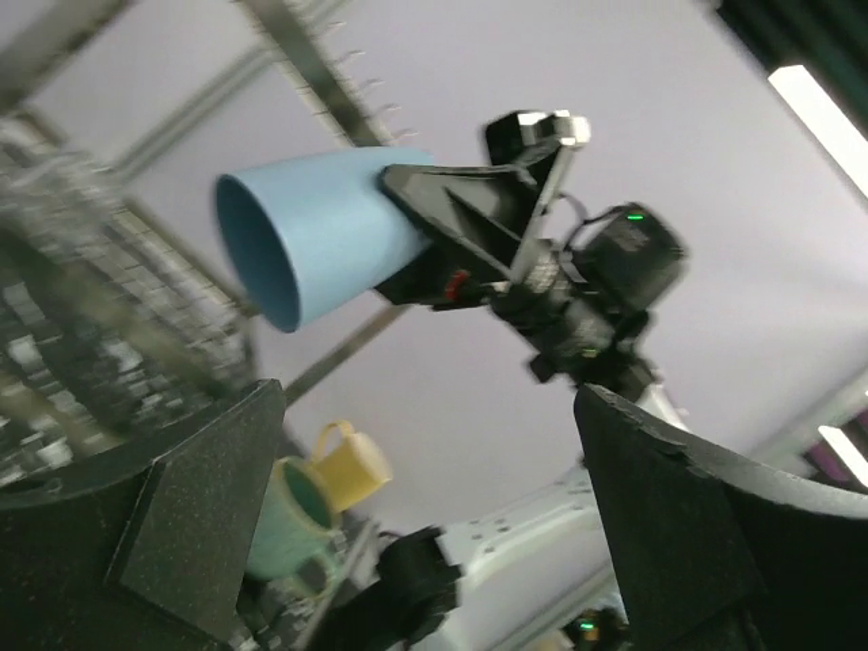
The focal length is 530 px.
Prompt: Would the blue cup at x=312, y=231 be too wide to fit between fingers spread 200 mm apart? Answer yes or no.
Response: No.

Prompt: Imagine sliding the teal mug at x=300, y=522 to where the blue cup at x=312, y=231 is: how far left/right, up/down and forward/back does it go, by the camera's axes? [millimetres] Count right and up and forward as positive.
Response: 74, 221, -267

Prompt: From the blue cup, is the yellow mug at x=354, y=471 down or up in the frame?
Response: down

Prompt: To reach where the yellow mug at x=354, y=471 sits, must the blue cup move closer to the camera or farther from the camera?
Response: farther

